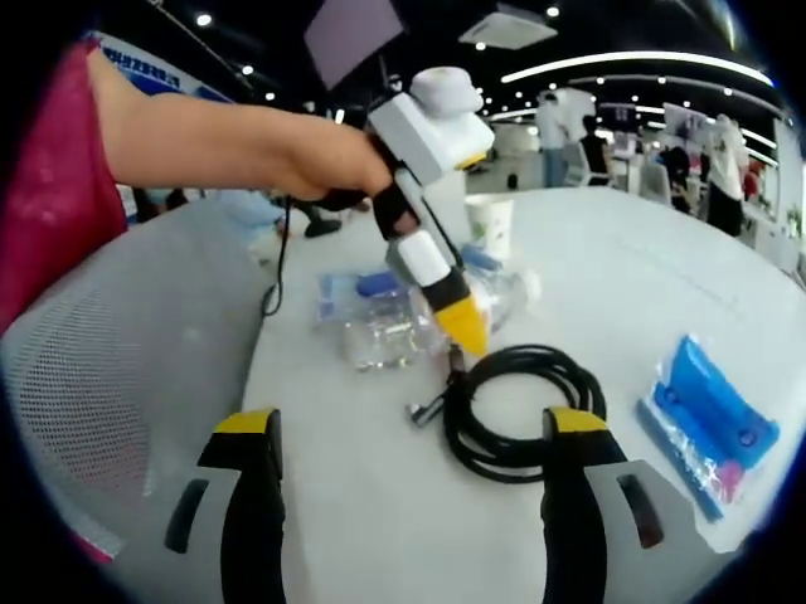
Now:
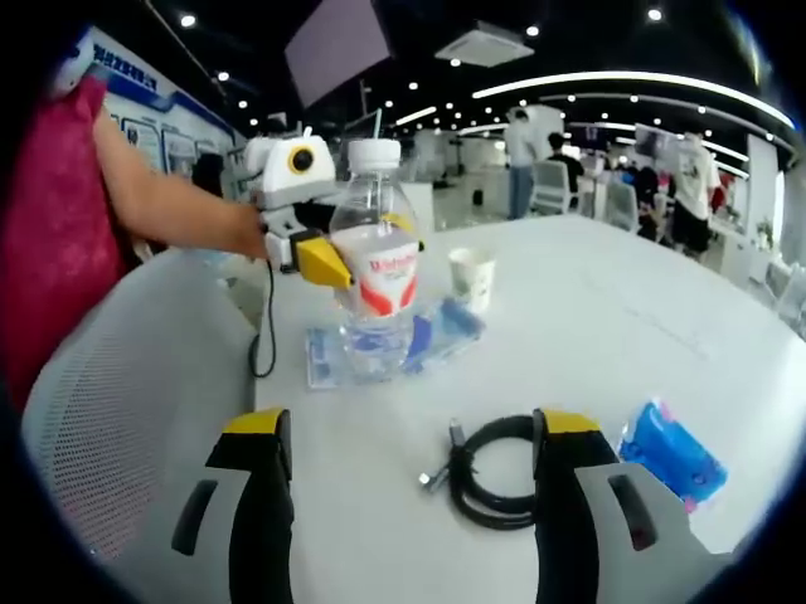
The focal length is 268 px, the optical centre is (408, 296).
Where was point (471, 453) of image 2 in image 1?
[472, 386]
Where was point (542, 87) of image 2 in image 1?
[569, 69]
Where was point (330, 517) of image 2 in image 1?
[303, 447]
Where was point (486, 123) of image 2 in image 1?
[518, 109]
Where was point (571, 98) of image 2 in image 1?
[599, 81]
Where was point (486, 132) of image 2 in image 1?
[518, 118]
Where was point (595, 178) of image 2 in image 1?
[627, 159]
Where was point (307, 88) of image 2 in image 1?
[329, 70]
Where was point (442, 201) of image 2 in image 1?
[476, 186]
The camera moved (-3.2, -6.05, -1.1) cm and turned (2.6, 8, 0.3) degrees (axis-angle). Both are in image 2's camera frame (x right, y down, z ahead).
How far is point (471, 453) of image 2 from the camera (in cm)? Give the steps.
Match in image 1: (472, 386)
Lens distortion: too large to triangulate
Estimated depth ≈ 18.5 cm
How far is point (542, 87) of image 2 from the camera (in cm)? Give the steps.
Match in image 1: (569, 69)
Lens distortion: too large to triangulate
Estimated depth ≈ 347.0 cm
